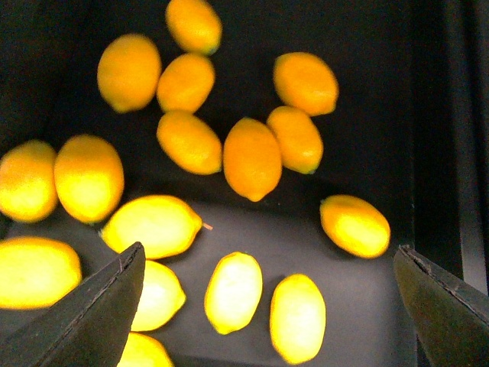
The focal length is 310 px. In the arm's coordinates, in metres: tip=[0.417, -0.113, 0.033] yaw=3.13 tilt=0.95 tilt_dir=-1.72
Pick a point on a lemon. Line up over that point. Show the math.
Lemon: pixel (233, 292)
Spot straight below the gripper: (210, 295)
Gap right in the image ≈ 0.020 m
Gap up in the image ≈ 0.003 m
Image right, in the arm's axes = (cos(yaw), sin(yaw)) = (cos(3.13), sin(3.13)) = (-1.000, 0.012)
Image up, in the arm's axes = (-sin(yaw), cos(yaw)) = (-0.012, -1.000)
Move = gap right × image right + gap up × image up = 0.020 × (-1.000, 0.012) + 0.003 × (-0.012, -1.000) = (-0.020, -0.003) m
Goal = tip + move = (0.417, -0.113) + (-0.020, -0.003) = (0.397, -0.116) m
Distance to move = √((-0.020)² + (-0.003)²) = 0.02022 m
Lined up before moving (within 0.02 m)? 0.02022 ≥ 0.02, so no
